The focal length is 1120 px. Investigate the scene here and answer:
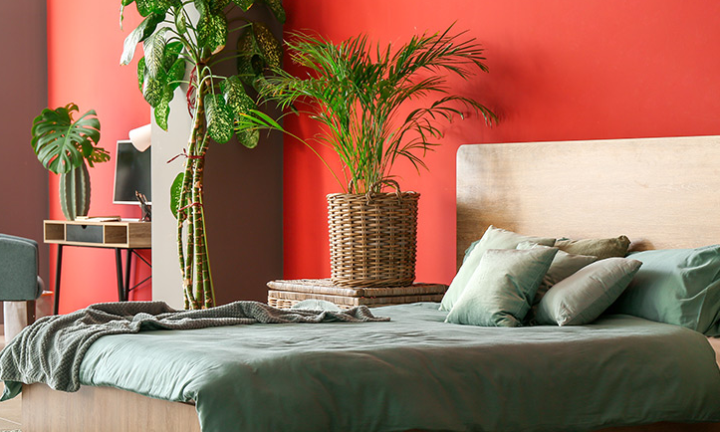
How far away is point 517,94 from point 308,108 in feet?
4.62

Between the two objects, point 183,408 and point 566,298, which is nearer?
point 183,408

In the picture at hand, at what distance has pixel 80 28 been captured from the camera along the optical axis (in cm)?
795

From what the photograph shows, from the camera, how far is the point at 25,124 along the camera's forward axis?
8.09m

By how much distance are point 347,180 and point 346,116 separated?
1.89 feet

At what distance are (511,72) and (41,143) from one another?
3718 mm

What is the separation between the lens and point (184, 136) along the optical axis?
19.2 ft

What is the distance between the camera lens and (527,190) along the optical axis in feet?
15.0

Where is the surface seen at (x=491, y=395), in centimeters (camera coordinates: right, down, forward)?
(36, 49, 304)

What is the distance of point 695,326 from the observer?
3.56 m

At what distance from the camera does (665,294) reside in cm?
364

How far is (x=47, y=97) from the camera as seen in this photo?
826 centimetres

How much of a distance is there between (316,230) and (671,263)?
2.42m

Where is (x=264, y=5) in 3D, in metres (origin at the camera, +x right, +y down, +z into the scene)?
(-0.50, -1.11, 5.92)

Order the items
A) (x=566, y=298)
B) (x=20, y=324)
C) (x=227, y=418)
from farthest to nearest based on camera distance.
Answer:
(x=20, y=324) > (x=566, y=298) > (x=227, y=418)

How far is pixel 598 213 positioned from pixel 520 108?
2.15 feet

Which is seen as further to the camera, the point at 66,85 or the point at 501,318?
the point at 66,85

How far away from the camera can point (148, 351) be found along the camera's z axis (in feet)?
10.1

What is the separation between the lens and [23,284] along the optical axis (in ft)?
20.8

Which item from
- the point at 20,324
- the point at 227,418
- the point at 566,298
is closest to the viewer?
the point at 227,418

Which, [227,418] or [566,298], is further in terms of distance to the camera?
[566,298]

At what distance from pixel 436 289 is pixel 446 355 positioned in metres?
1.74

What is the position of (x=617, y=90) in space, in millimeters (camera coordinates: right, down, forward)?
(979, -478, 4293)
